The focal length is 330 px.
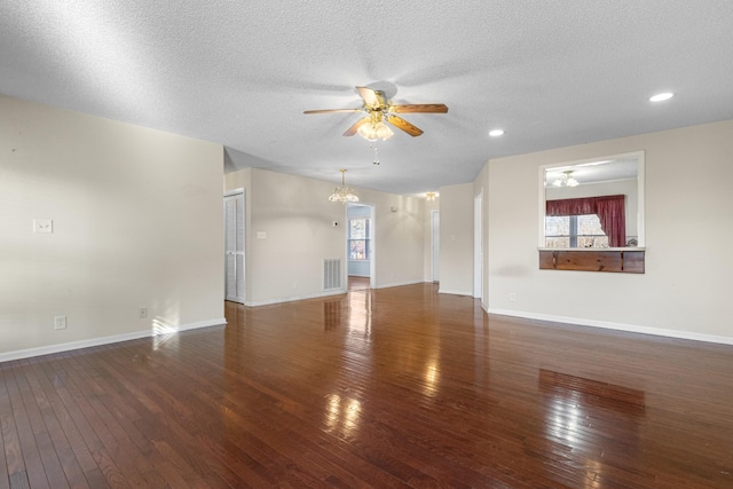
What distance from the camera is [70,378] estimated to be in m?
2.81

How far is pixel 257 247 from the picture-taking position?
6172 millimetres

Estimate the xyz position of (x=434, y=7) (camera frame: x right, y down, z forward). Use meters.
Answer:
(0.41, -1.44, 2.00)

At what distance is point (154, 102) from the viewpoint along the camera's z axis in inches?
131

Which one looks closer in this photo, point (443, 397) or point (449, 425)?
point (449, 425)

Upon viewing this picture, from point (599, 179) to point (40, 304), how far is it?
276 inches

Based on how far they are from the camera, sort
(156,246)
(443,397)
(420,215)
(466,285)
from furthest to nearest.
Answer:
(420,215)
(466,285)
(156,246)
(443,397)

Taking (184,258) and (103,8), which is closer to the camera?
(103,8)

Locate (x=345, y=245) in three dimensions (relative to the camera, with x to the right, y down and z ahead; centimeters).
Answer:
(-51, 3, 788)

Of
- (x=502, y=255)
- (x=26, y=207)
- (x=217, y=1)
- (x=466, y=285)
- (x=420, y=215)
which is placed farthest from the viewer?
(x=420, y=215)

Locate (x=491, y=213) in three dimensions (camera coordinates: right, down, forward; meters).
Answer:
(2.10, -0.52, 5.51)

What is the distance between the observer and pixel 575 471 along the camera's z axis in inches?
65.3

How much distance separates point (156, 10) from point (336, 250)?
594 centimetres

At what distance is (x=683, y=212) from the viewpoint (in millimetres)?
4055

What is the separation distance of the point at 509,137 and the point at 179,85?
3887 mm

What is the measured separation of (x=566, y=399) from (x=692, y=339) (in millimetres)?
2881

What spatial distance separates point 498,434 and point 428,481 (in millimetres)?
634

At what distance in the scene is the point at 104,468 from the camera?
1.68m

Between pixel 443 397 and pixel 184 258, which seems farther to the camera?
pixel 184 258

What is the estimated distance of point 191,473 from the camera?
5.37 ft

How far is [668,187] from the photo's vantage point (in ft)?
13.6

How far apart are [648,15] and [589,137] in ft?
8.68

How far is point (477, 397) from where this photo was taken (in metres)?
2.46
